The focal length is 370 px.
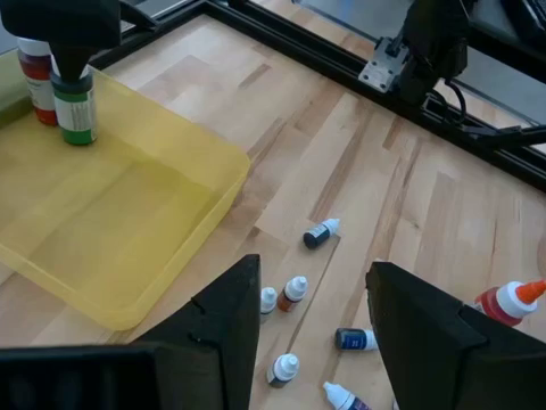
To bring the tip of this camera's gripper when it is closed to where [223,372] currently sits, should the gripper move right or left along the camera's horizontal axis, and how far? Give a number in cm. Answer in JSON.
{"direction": "left", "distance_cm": 2.2}

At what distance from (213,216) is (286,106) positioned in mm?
247

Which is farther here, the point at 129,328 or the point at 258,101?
the point at 258,101

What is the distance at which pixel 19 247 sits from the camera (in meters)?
0.315

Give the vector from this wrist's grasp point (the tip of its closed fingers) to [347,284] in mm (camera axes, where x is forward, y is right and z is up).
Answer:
(262, 62, -60)

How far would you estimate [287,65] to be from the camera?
585 millimetres

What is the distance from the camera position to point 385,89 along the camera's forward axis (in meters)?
0.578

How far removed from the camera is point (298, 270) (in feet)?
1.204

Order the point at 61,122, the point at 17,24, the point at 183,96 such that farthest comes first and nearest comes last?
the point at 183,96, the point at 61,122, the point at 17,24

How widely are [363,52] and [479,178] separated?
0.308 meters

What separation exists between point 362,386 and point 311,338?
0.059 meters

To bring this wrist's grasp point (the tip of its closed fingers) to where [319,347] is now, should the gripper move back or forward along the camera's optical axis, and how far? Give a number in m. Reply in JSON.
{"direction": "forward", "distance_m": 0.215}

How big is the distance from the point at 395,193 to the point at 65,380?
0.470 metres

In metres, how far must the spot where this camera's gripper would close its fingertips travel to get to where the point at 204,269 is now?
0.250

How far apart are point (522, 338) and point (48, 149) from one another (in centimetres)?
42.5

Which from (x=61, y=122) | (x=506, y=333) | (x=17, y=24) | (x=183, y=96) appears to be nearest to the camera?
(x=506, y=333)

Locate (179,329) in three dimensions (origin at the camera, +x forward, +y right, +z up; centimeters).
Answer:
(6.3, -1.6, -2.1)

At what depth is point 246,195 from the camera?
1.341ft

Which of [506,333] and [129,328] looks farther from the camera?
[129,328]

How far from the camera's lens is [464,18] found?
0.481 meters

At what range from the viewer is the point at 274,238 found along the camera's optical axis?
383mm

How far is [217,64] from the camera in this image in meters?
0.541

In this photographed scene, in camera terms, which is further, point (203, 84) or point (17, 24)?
point (203, 84)

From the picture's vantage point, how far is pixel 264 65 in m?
0.570

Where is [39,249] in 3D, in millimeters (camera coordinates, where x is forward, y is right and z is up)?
(317, -199, -38)

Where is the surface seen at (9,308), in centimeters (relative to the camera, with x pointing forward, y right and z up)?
(28.5, -20.2, -7.9)

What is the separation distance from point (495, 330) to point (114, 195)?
363 millimetres
